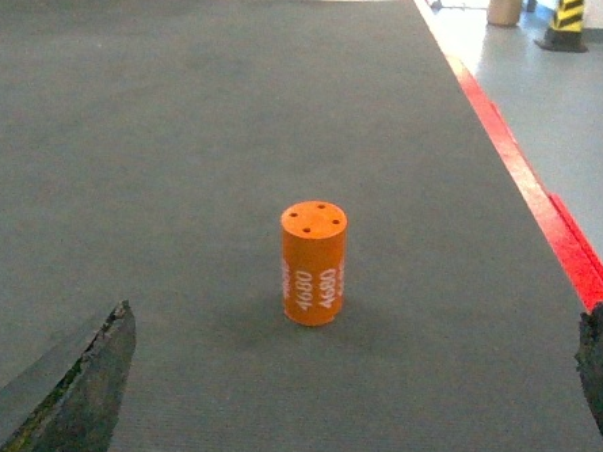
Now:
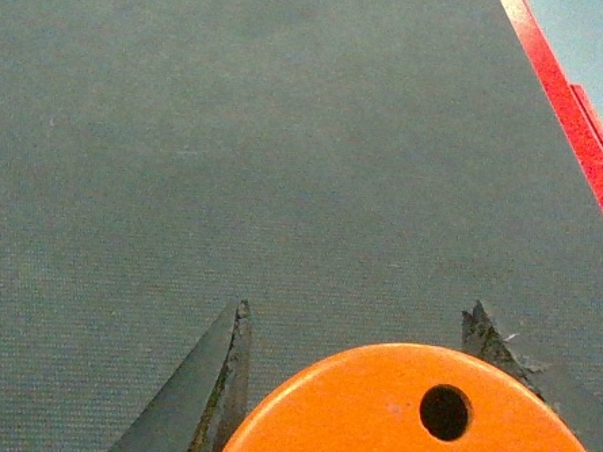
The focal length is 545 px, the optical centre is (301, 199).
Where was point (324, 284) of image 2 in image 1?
[344, 324]
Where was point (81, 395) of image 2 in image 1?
[175, 386]
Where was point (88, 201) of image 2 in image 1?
[181, 276]
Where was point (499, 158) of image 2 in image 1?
[484, 245]
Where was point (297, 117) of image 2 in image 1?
hidden
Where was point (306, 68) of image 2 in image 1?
[337, 192]
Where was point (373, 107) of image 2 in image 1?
[386, 215]
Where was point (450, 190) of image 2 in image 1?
[443, 266]
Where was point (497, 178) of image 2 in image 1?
[482, 258]
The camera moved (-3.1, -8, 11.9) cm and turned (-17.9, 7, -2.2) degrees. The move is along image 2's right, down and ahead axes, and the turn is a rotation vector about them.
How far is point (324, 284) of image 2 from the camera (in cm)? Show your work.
Match in image 1: (344, 324)
Lens distortion: small
With the camera's turn undone = (344, 324) rotated by (17.9, -7, 2.2) degrees = (275, 151)
Disparity in y = 151 - 284 = -133 px
Pixels from centre = 151 - 199 = -48 px
Depth = (focal length · move down - pixels from centre · move ahead) / disparity = (545 · (-8) - (-48) · 11.9) / (-133) = (-4360 - (-571.2)) / (-133) = -3788.8 / (-133) = 28.5 cm
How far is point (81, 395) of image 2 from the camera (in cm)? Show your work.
Match in image 1: (175, 386)
Lens distortion: small
With the camera's turn undone = (175, 386) rotated by (17.9, -7, 2.2) degrees = (107, 206)
Disparity in y = 206 - 395 = -189 px
Pixels from centre = 206 - 199 = 7 px
Depth = (focal length · move down - pixels from centre · move ahead) / disparity = (545 · (-8) - 7 · 11.9) / (-189) = (-4360 - 83.3) / (-189) = -4443.3 / (-189) = 23.5 cm
